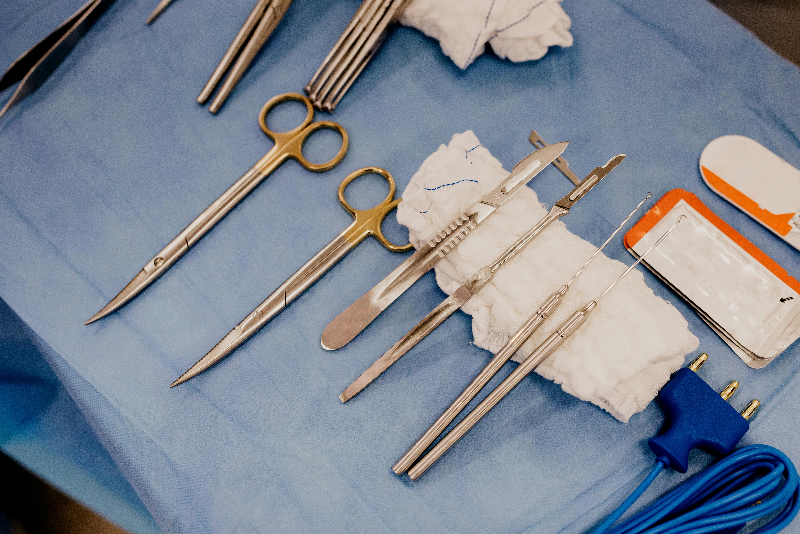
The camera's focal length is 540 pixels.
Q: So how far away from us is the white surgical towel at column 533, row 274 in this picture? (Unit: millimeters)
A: About 272 mm.
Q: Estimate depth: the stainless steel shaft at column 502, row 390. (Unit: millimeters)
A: About 259 mm.
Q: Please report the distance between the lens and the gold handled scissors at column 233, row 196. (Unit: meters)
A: About 0.301 m.
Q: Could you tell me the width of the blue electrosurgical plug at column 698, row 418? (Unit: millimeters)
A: About 45 mm.
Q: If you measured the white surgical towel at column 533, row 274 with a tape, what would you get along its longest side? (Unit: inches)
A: About 6.4 in.
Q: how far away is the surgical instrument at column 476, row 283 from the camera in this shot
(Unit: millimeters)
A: About 268 mm.
